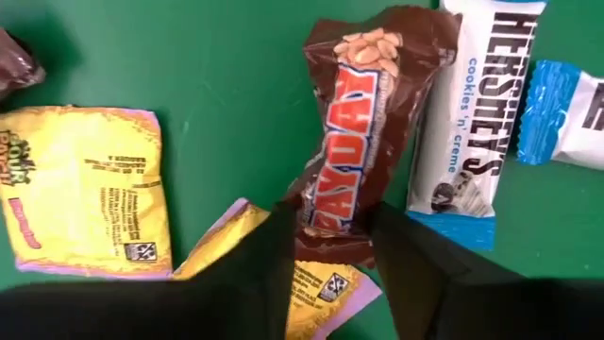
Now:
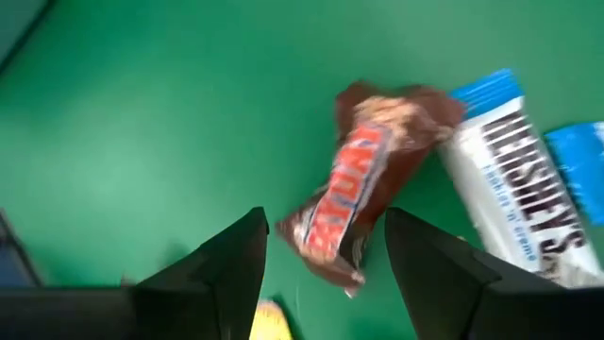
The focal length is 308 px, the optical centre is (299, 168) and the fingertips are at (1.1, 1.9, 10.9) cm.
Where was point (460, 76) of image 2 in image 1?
out of view
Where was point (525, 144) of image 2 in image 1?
[518, 53]
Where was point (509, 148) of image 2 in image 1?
[503, 51]
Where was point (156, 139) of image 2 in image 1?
out of view
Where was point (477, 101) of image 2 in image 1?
out of view
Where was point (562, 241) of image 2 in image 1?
[485, 164]
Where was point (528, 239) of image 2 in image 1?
[460, 150]
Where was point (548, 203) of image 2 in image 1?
[497, 124]
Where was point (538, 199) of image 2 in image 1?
[492, 116]
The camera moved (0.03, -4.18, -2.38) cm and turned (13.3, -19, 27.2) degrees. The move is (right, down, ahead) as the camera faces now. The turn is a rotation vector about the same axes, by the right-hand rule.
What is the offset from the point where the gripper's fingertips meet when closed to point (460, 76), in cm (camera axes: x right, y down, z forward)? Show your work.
In image 1: out of view, so can't triangulate
Estimated depth: about 11.3 cm
Right of the camera = (x - centre x) * depth / focal length = (460 - 299) * 11.3 / 308 = 5.9 cm
Down from the camera = (y - centre y) * depth / focal length = (76 - 168) * 11.3 / 308 = -3.4 cm
From the fingertips = (right, down, depth) - fingertips = (5.9, -3.4, 11.3) - (1.1, 1.9, 10.9) = (4.8, -5.3, 0.4) cm
Between the fingers? no
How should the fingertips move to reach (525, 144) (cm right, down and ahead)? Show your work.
In image 1: (518, 53)
Lens distortion: small
With the camera's turn undone = (518, 53) rotated by (-13.3, 19, -27.2) degrees = (592, -23)
Shift in y = -23 - 144 = -167 px
Pixels from centre = -23 - 168 = -191 px
Depth = (focal length * move down - pixels from centre * move ahead) / shift = (308 * (-4.18) - (-191) * (-2.38)) / (-167) = (-1287.44 - 454.58) / (-167) = -1742.02 / (-167) = 10.4 cm
Right of the camera = (x - centre x) * depth / focal length = (525 - 299) * 10.4 / 308 = 7.6 cm
Down from the camera = (y - centre y) * depth / focal length = (144 - 168) * 10.4 / 308 = -0.8 cm
From the fingertips = (right, down, depth) - fingertips = (7.6, -0.8, 10.4) - (1.1, 1.9, 10.9) = (6.5, -2.7, -0.5) cm
Between the fingers? no
